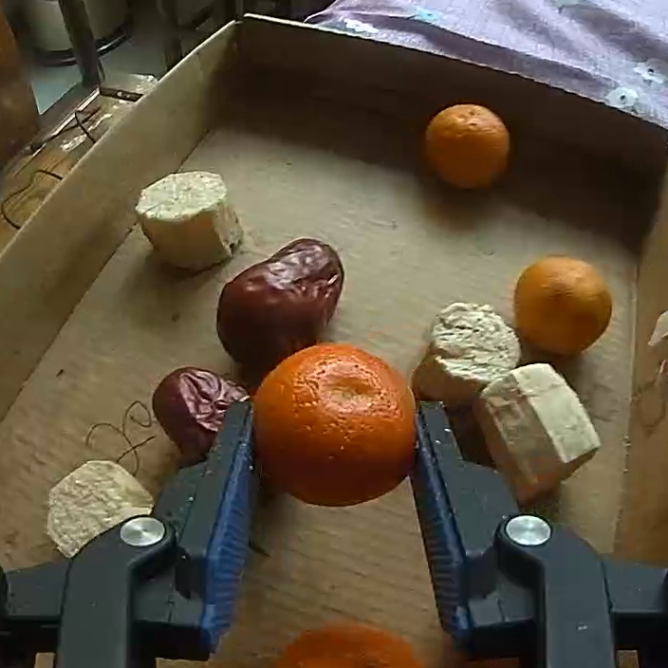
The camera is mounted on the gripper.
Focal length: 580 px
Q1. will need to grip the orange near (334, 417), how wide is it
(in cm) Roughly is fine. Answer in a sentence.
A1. To fit around the orange near (334, 417), the fingers should spread 3 cm.

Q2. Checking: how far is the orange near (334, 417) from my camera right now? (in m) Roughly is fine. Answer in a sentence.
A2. The orange near (334, 417) is at a depth of 0.10 m.

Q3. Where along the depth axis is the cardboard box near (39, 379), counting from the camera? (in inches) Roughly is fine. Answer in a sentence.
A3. From the lens, the cardboard box near (39, 379) is about 7 in away.

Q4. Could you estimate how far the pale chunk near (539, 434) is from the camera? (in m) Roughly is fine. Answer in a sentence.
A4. The pale chunk near (539, 434) has a depth from the camera of 0.14 m.

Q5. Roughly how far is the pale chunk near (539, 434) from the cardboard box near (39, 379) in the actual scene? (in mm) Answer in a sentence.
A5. The cardboard box near (39, 379) lies at a distance from the pale chunk near (539, 434) of about 157 mm.

